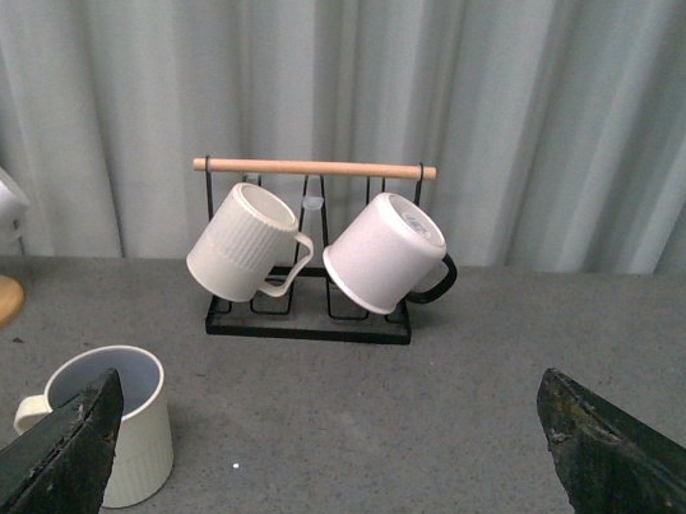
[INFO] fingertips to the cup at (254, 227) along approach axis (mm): 356
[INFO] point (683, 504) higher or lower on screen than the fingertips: lower
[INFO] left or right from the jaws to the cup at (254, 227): left
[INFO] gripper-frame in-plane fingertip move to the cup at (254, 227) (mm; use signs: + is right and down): [-32, 135]
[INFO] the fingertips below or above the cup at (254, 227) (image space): below
